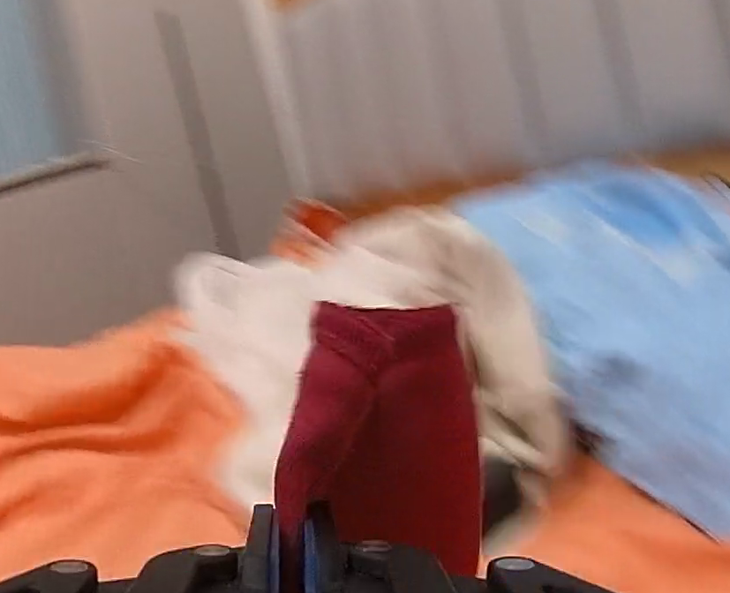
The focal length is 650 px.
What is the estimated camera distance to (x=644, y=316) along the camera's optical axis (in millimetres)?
355

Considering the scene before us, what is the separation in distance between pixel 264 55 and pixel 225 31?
137 millimetres

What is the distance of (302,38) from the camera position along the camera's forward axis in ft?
4.311

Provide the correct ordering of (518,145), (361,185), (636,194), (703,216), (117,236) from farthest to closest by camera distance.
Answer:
1. (117,236)
2. (361,185)
3. (518,145)
4. (636,194)
5. (703,216)

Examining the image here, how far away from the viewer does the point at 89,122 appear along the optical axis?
156.7cm

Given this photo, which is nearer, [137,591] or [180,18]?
[137,591]

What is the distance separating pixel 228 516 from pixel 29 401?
1.062 ft

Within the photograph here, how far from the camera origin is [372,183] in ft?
4.088

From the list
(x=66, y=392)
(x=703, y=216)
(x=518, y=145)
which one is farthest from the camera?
(x=518, y=145)

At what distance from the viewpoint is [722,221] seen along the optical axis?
0.363m

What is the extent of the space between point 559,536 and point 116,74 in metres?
1.690

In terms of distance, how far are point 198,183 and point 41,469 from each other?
134.9 cm

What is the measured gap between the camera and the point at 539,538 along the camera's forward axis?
245mm

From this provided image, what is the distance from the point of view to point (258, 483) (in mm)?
340

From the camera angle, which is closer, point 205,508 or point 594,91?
point 205,508

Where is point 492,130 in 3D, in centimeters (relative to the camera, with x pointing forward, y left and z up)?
(96.8, -19.8, 25.5)

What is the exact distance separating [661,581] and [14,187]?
163.2cm

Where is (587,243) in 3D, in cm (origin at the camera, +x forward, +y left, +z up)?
(41.7, -14.8, 3.7)

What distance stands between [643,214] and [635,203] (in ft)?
0.055

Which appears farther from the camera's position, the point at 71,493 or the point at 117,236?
the point at 117,236

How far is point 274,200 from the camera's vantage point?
1.867m

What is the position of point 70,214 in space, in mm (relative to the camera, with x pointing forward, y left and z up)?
(1542, 744, 222)

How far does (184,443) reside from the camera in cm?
46.3
